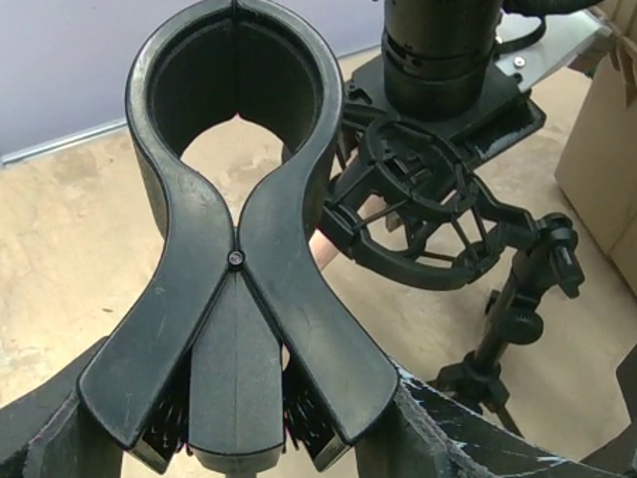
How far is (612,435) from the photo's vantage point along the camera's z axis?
17.05 inches

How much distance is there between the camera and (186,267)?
0.106 meters

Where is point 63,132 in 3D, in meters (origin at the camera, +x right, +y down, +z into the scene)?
(-0.280, -0.117, 0.651)

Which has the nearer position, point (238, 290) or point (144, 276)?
point (238, 290)

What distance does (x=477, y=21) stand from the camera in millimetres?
294

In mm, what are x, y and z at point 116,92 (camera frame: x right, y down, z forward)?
(-223, -161, 658)

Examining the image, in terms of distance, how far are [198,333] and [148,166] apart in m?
0.036

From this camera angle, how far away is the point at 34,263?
492 millimetres

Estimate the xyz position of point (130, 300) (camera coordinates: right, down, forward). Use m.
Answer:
(-0.152, 0.049, 0.475)

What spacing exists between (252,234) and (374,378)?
0.033 m

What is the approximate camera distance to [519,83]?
0.366 meters

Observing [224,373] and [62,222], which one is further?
[62,222]

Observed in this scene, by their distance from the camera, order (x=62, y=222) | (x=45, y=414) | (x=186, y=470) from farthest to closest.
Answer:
1. (x=62, y=222)
2. (x=186, y=470)
3. (x=45, y=414)

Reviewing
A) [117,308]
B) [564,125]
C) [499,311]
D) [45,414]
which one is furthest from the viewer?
[564,125]

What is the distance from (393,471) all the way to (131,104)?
0.085 m

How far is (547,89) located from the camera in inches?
27.63

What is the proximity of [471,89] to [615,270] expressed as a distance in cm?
27.5

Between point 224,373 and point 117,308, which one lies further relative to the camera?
point 117,308

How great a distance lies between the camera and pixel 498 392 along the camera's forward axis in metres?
0.382

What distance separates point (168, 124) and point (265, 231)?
4.3 centimetres

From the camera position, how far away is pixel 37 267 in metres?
0.490

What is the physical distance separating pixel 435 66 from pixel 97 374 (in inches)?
10.26

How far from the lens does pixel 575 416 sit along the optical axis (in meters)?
0.441
